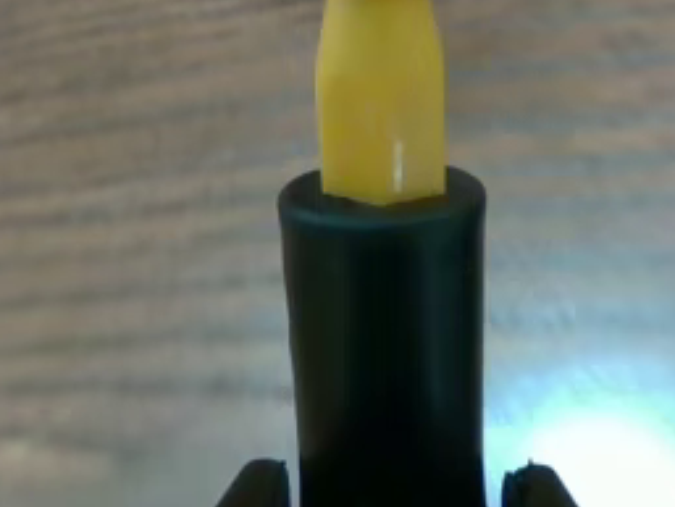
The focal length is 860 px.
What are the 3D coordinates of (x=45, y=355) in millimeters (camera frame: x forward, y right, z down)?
(224, -73, 26)

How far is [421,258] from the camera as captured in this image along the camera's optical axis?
6.9cm

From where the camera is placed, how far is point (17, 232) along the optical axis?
216 mm

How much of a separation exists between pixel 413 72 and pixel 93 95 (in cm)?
15.1

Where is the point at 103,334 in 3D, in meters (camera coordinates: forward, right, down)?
(0.220, -0.058, 0.020)

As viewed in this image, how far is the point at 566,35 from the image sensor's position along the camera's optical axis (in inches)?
7.32

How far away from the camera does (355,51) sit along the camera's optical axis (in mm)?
68

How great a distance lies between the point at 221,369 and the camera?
8.61 inches

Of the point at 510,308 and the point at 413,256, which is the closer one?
the point at 413,256

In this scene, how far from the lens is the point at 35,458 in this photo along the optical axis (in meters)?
0.23

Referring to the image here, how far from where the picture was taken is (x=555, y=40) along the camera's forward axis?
0.19 meters

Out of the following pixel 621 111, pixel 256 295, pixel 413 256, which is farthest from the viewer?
pixel 256 295

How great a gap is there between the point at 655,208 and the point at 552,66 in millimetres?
41

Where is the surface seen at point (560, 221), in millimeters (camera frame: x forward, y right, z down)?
(198, 53, -7)

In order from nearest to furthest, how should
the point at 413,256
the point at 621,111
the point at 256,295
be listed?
the point at 413,256 → the point at 621,111 → the point at 256,295

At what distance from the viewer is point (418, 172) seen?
7.1cm

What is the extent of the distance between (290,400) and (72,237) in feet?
0.22

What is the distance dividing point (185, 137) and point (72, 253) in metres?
0.04

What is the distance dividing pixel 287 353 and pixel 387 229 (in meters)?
0.15

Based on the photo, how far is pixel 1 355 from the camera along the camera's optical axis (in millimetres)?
225

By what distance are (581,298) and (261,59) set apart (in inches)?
3.72

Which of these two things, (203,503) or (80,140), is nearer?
(80,140)
